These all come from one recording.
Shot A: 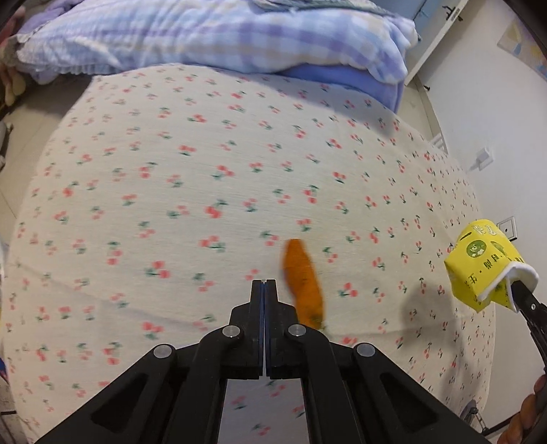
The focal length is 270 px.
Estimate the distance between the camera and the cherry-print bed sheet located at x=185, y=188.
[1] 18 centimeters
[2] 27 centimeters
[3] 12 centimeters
1

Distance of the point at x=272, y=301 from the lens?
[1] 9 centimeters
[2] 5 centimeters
1

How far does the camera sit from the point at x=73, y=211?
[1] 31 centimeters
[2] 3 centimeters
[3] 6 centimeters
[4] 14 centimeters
4

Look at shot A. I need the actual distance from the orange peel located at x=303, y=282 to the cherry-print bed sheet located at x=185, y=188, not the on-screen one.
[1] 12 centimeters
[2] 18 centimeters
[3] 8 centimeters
1

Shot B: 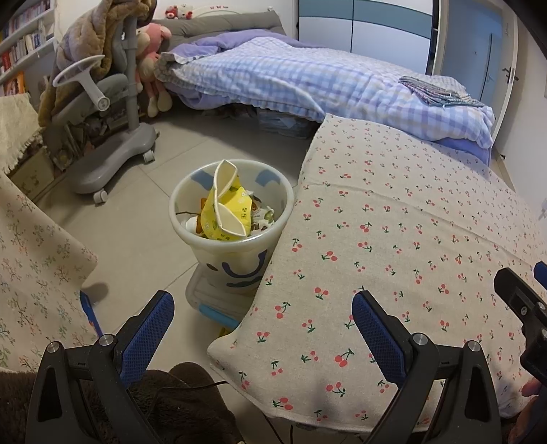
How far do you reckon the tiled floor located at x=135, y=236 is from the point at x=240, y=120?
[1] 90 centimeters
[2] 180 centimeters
1

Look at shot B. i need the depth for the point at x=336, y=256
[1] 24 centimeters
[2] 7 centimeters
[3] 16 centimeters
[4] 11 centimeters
1

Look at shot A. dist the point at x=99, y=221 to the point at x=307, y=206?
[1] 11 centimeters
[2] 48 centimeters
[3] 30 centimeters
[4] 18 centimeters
4

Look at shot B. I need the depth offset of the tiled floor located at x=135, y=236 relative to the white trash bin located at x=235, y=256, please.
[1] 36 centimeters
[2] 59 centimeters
1

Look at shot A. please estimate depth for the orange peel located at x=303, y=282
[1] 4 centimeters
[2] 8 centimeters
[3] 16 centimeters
3

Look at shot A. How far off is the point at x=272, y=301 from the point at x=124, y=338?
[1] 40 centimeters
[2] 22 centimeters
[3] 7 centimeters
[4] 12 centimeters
4

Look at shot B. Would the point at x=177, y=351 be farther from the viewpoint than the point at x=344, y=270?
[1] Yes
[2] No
1

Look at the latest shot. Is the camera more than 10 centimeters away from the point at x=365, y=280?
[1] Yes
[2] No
1

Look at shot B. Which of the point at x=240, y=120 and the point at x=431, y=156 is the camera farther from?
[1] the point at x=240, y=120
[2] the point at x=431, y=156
1

